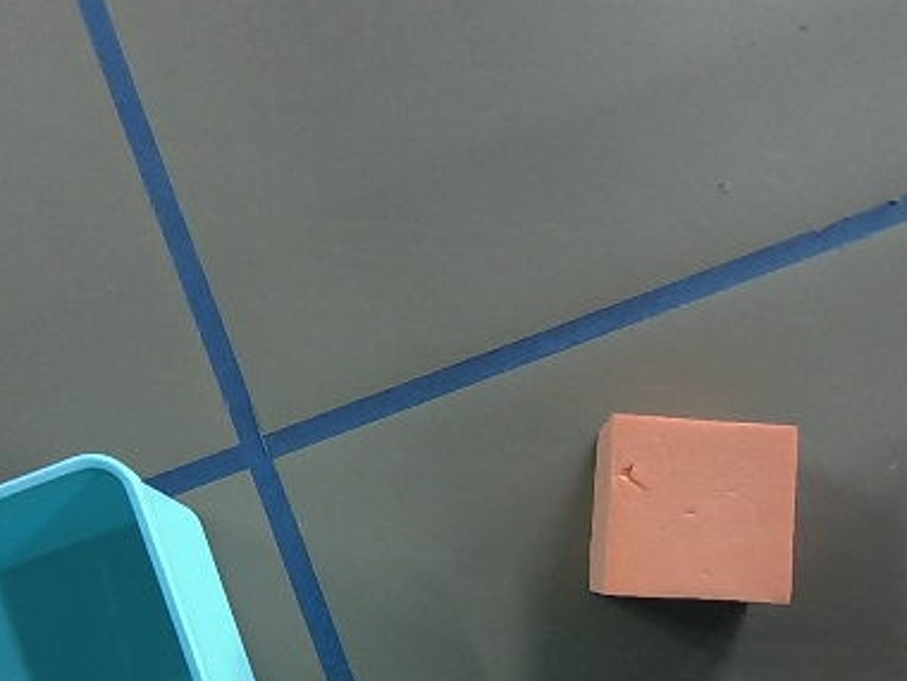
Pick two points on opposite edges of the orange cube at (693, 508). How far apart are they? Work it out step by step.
Real size ≈ 5.8 cm
Edges: (689, 596), (698, 422)
Apparent size = √((698 - 689)² + (596 - 422)²) = 174 px
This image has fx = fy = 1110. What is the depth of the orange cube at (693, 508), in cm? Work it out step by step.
Depth = focal length · real size / apparent size = 1110 · 5.8 / 174 = 37.0 cm
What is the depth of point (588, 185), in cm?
43.4
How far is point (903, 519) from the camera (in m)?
0.427
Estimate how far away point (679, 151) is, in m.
0.435
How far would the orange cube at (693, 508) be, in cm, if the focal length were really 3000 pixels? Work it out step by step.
Depth = focal length · real size / apparent size = 3000 · 5.8 / 174 = 100.0 cm
